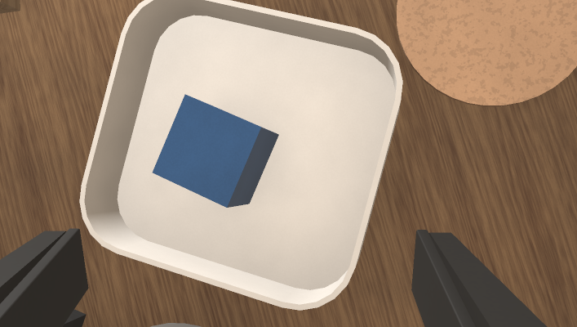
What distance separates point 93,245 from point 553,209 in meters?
0.26

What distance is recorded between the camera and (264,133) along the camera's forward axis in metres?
0.26

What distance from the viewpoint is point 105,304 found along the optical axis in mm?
313

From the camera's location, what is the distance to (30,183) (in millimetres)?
324

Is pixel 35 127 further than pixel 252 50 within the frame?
Yes

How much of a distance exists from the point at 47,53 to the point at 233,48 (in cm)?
11.9

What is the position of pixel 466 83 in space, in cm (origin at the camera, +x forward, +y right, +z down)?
(27.5, 9.2, -4.1)

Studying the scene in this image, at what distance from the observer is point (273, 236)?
0.29m

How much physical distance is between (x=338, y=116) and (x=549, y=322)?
0.492 ft

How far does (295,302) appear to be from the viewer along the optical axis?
25.7 centimetres

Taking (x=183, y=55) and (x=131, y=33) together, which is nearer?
(x=131, y=33)

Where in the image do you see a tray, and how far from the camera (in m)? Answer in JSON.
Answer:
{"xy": [269, 88], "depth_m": 0.295}

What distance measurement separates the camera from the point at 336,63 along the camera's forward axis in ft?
0.95

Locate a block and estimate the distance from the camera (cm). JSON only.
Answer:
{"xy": [215, 153], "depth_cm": 25.6}

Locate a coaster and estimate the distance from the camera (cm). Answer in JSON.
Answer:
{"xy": [496, 29], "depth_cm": 27.3}

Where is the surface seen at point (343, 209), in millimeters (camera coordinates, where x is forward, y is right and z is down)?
(285, 30, 25)

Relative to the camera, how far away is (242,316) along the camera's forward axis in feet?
0.97

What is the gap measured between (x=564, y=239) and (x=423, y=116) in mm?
93

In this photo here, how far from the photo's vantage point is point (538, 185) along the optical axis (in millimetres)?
271
